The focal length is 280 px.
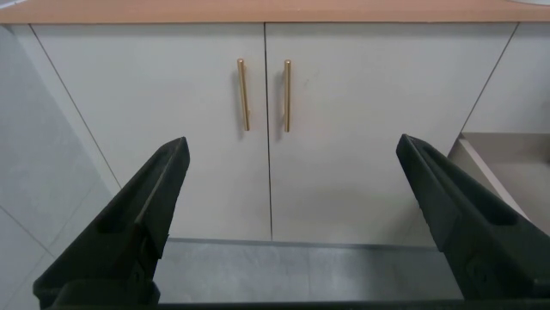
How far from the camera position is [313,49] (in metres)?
0.48

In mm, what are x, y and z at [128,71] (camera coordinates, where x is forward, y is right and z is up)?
(520, -274, 164)

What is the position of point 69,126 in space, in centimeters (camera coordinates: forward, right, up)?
(60.6, -45.0, 7.3)

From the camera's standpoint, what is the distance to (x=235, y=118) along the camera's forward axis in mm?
586

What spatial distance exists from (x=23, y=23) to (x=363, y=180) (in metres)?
0.75

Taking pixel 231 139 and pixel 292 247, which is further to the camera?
pixel 292 247

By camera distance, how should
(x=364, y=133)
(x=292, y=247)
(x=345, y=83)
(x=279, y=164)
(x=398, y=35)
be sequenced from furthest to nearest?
(x=292, y=247) → (x=279, y=164) → (x=364, y=133) → (x=345, y=83) → (x=398, y=35)

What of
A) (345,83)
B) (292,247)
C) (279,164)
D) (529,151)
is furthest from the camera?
(292,247)

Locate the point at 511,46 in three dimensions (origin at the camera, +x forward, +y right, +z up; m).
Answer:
(0.469, 0.405, 0.193)

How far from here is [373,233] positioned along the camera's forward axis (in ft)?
2.85

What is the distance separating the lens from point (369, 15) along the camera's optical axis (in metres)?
0.43

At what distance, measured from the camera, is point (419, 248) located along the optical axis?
99.5 cm

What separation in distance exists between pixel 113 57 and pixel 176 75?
113 millimetres

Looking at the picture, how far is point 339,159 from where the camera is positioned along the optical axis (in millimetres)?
661

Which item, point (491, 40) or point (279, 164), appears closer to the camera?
point (491, 40)

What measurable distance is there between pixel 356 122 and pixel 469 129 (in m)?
0.24

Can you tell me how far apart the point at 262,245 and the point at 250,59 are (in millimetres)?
713

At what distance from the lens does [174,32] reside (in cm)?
46.9

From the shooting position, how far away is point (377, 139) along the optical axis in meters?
0.61

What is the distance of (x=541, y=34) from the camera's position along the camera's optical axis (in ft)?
1.49

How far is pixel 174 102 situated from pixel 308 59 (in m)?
0.28

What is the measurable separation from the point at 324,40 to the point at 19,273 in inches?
27.48
